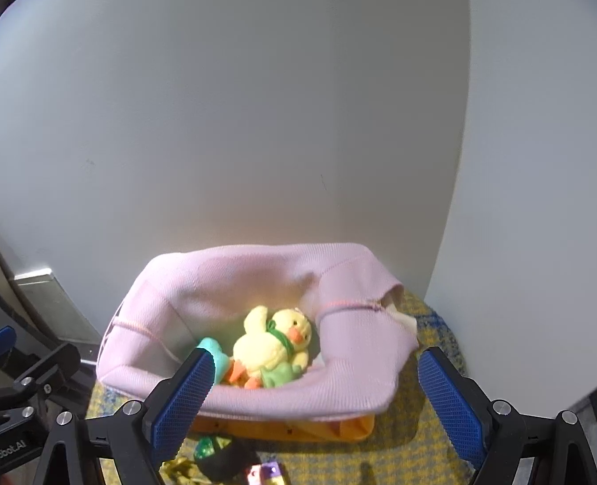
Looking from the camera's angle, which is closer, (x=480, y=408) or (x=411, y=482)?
(x=480, y=408)

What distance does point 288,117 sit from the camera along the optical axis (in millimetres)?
330

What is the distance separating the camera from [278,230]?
1.427 ft

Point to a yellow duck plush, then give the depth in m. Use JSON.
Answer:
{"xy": [272, 343], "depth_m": 0.310}

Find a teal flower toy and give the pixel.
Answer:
[215, 352]

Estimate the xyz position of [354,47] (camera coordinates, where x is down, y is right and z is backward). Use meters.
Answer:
(-0.243, 0.063, -0.268)

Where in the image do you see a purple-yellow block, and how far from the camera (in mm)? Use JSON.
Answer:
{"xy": [270, 480], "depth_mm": 212}

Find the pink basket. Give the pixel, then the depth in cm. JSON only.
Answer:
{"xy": [268, 396], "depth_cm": 18.2}

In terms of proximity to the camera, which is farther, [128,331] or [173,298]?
[173,298]

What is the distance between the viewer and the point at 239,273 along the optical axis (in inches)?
13.04

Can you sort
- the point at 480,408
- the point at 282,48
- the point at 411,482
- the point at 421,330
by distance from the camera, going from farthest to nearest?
the point at 421,330
the point at 282,48
the point at 411,482
the point at 480,408

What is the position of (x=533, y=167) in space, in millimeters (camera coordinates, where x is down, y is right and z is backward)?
(-84, 228, -187)

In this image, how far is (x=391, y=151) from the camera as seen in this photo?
350 millimetres

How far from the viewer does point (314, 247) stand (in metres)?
0.323

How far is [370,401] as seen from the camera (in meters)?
0.173

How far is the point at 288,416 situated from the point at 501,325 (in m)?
0.264

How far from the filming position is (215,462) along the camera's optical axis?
0.673 feet

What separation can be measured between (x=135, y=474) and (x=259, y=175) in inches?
14.71

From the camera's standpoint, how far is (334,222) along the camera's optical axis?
42.2 centimetres

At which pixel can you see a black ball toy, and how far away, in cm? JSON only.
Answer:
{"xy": [224, 456], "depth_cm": 21.2}

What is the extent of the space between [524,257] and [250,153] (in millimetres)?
360

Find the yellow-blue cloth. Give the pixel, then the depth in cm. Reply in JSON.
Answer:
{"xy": [401, 458], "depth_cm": 22.4}

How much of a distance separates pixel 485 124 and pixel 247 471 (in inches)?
19.87
